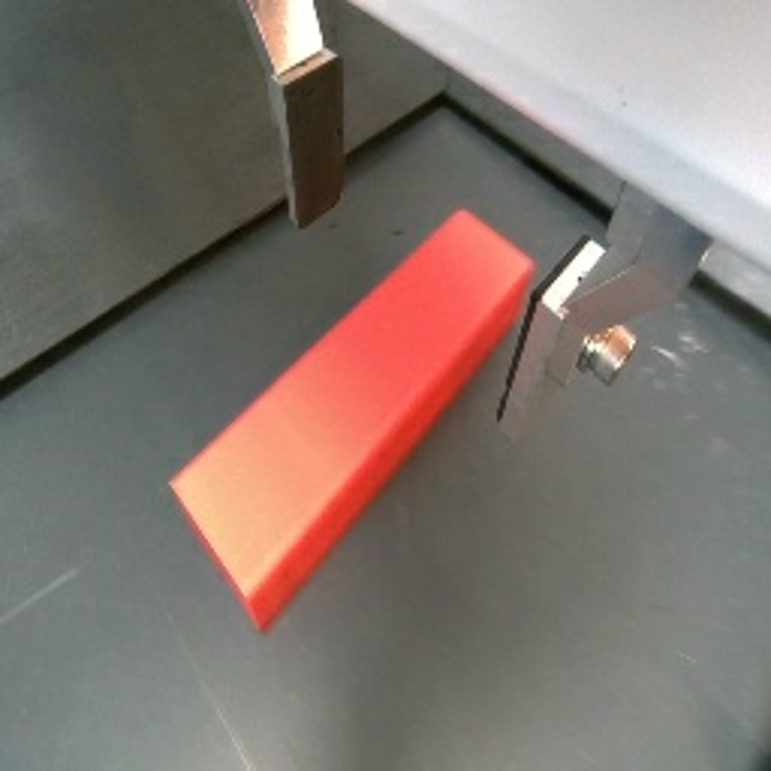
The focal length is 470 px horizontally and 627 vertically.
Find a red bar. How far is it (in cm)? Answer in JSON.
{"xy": [269, 498], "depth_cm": 14.5}
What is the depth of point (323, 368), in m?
0.169
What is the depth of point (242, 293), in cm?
21.9
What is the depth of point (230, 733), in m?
0.137
